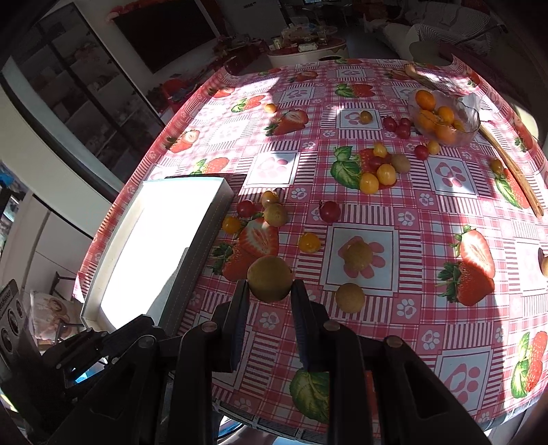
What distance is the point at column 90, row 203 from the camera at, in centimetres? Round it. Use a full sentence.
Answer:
From where the picture was taken, the point at column 90, row 203 is about 102 cm away.
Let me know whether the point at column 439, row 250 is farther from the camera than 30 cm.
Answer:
Nope.
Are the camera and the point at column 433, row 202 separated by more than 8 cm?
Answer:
Yep.
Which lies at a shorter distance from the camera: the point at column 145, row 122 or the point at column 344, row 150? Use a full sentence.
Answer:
Comparing the point at column 145, row 122 and the point at column 344, row 150, the smaller distance from the camera belongs to the point at column 344, row 150.
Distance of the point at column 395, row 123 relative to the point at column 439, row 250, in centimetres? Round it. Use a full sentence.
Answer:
The estimated distance from the point at column 395, row 123 to the point at column 439, row 250 is 20 cm.
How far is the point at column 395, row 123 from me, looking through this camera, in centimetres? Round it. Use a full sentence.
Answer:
From the lens, the point at column 395, row 123 is about 24 cm away.
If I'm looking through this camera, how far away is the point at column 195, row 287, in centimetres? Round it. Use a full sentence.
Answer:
In this image, the depth of the point at column 195, row 287 is roughly 24 cm.
